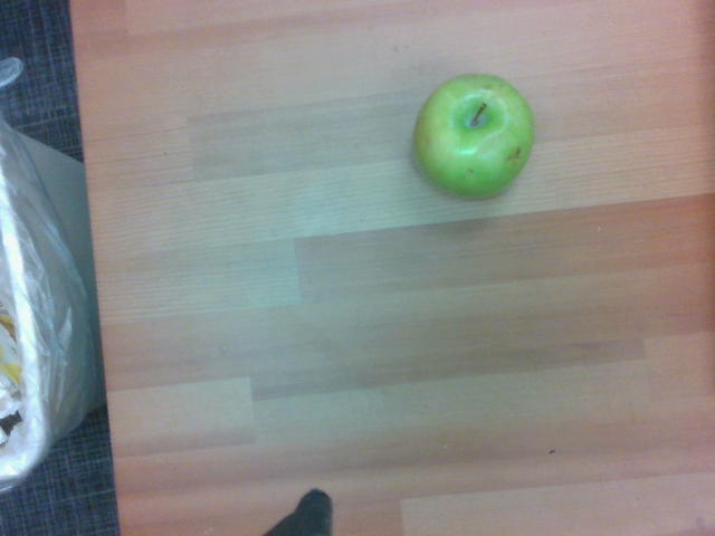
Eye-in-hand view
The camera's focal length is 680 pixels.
the yellow-green apple seen at (473, 134) depth estimate: 36.9cm
the spot at pixel (436, 491) camera range: 41.7cm
camera-to-spot at pixel (379, 44) distance: 42.4cm
the spot at pixel (154, 259) z distance from camera: 42.4cm
